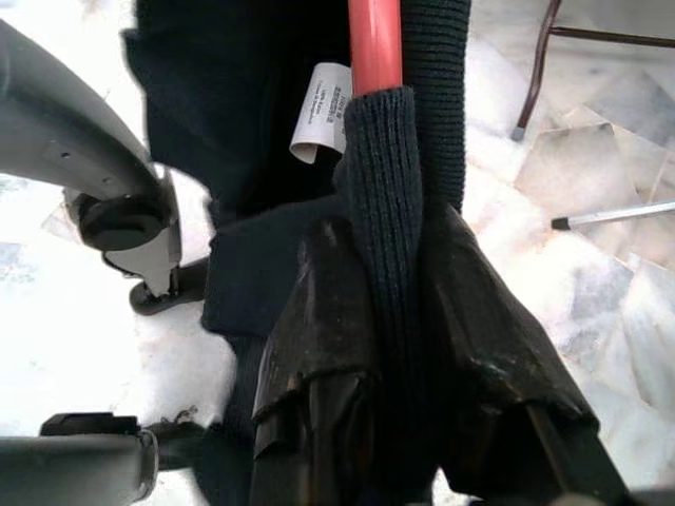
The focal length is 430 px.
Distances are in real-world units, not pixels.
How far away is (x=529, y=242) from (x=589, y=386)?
0.293 m

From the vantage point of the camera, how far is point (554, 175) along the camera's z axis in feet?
2.984

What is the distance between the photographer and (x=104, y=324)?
702 millimetres

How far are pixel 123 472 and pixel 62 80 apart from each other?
32.2 centimetres

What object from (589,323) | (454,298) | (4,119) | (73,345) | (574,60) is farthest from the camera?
(574,60)

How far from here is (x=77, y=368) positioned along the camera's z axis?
677 mm

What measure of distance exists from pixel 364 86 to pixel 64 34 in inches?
40.42

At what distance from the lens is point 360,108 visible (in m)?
0.069

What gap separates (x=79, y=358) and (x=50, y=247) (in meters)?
0.203

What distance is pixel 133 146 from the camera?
367mm

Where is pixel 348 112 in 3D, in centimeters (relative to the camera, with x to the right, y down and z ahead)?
(0.2, -2.3, 7.1)

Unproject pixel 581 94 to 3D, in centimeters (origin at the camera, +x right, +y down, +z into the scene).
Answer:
(57.1, -36.1, 97.6)

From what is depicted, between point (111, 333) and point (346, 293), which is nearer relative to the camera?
point (346, 293)

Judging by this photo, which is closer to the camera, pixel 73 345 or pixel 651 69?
pixel 73 345

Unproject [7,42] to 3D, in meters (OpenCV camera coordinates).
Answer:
(-0.198, -0.125, 0.255)

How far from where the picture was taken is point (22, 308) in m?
0.692

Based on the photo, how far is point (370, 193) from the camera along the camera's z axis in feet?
0.225

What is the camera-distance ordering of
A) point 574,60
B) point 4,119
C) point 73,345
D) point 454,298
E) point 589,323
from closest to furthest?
1. point 454,298
2. point 4,119
3. point 73,345
4. point 589,323
5. point 574,60

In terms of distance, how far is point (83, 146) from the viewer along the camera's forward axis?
0.309 m

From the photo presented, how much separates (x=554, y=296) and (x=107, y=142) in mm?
813

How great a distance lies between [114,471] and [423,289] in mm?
399

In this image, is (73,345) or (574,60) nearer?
(73,345)

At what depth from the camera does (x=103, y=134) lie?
32.5 centimetres
